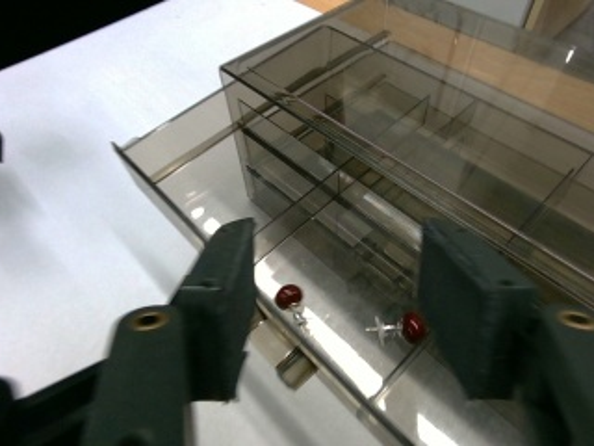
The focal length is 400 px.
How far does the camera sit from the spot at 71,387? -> approximately 6.4 centimetres
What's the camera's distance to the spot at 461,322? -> approximately 8.0 centimetres
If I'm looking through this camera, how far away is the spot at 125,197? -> approximately 29.4 centimetres
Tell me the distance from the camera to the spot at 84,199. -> approximately 29.6 centimetres
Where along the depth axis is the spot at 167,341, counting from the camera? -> approximately 6.3 centimetres
